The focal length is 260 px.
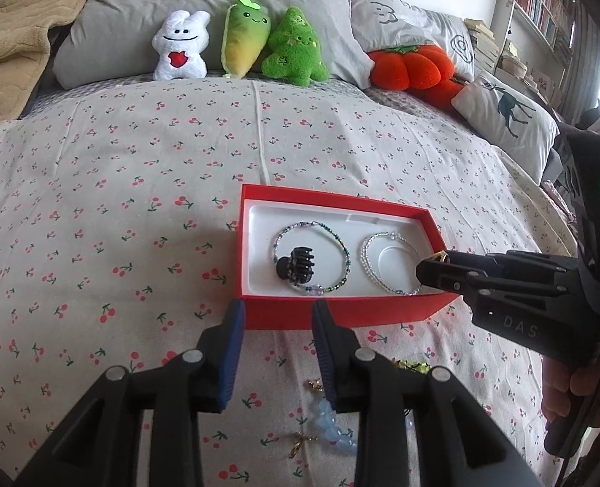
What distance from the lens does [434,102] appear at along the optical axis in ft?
2.274

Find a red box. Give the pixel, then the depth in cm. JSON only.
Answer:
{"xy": [347, 316], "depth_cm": 17.3}

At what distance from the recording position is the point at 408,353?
0.628 ft

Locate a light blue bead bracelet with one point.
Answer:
(336,430)

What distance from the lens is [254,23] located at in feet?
1.279

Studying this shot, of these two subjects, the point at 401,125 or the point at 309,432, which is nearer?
the point at 309,432

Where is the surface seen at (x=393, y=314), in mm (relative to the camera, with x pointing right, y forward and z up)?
(73, 186, -54)

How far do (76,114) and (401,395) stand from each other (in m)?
0.471

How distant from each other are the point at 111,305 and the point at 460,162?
580 mm

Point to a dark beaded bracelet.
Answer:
[312, 257]

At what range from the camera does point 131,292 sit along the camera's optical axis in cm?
16.3

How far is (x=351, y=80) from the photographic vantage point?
659mm

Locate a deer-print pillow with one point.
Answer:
(507, 116)

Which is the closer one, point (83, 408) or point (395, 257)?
point (83, 408)

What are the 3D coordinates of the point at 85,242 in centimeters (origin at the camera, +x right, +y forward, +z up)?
(-19.3, 17.7, 0.1)

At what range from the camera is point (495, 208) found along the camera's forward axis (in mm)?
395

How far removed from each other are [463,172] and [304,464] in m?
0.521

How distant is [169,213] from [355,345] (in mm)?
202

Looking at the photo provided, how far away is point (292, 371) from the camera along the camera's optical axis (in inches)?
6.42

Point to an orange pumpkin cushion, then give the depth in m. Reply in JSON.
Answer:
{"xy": [414, 68], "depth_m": 0.602}

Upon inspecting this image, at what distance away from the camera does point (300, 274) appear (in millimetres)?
159

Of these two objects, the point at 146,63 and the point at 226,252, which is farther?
the point at 146,63

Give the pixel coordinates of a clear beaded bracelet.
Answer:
(389, 268)
